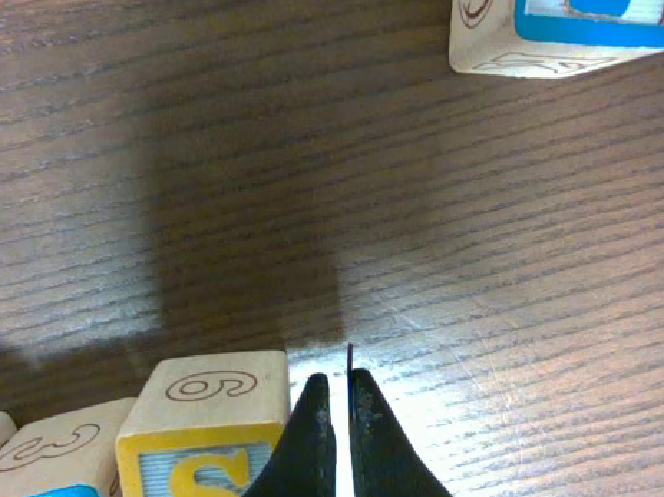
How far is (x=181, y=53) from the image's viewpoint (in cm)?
9.5

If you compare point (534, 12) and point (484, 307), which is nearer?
point (534, 12)

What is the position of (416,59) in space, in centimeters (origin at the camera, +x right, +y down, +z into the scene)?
(1.8, -4.1, 10.0)

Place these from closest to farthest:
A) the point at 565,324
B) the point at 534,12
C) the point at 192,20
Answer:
the point at 534,12 → the point at 192,20 → the point at 565,324

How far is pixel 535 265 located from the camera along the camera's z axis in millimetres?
113

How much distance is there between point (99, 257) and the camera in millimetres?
101

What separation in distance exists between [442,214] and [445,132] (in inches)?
0.73

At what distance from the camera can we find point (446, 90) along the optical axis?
10.2cm

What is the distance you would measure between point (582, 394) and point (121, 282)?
0.386ft

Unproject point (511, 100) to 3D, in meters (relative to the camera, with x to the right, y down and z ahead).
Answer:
(0.040, -0.033, 0.104)

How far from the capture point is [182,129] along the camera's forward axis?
0.098m

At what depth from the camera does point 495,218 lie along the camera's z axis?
109 mm

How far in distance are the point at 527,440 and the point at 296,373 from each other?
0.064 m

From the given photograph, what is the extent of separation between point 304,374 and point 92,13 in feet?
0.296

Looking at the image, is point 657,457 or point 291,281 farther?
point 657,457

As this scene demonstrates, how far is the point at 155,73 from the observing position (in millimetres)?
95

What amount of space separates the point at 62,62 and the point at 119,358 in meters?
0.065

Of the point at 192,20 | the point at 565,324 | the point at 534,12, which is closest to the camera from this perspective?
the point at 534,12

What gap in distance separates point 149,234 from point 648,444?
0.461ft

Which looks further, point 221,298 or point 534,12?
point 221,298

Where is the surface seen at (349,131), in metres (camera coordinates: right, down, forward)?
(0.004, -0.026, 0.102)

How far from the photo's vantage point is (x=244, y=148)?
10.0cm

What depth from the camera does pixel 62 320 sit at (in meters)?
0.103
